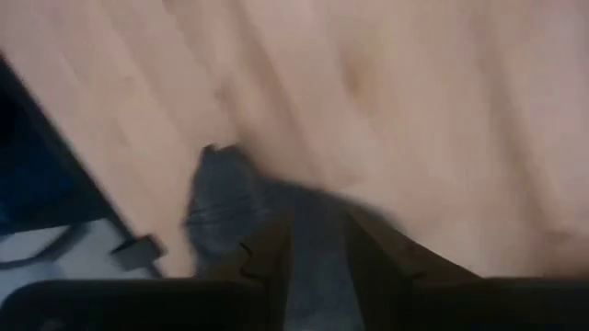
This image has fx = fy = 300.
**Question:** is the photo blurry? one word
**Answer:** Yes

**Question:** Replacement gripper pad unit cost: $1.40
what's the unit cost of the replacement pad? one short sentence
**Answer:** The replacement gripper pad costs $1.40 per unit.

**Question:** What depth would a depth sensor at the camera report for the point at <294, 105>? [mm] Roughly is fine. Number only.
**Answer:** 228

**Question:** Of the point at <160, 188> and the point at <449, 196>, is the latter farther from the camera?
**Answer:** no

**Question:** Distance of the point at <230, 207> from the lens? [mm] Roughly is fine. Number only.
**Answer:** 212

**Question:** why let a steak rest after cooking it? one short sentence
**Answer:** Resting helps the meat hold on to its juices when you cut it.

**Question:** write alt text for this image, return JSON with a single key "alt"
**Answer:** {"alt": "Blurry wrist-camera view of a dark grey item near black gripper fingers on a light wooden surface"}

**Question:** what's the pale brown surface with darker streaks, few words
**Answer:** a wooden surface

